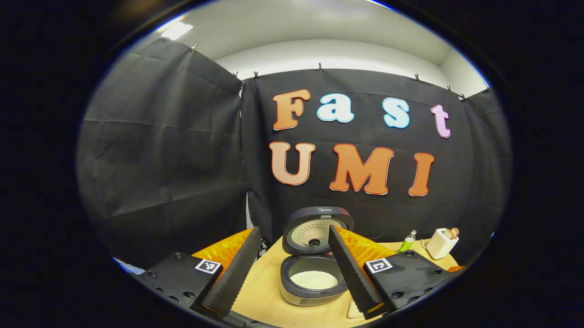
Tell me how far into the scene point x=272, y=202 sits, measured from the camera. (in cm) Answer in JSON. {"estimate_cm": 109.3}
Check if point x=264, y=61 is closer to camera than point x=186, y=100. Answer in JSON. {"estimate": false}
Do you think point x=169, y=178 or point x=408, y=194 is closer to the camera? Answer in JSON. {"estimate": "point x=169, y=178"}
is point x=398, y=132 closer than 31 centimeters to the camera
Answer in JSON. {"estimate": false}
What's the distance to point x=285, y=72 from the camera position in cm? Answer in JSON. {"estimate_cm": 95.7}
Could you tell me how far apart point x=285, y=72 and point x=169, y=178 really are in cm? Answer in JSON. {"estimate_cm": 117.1}
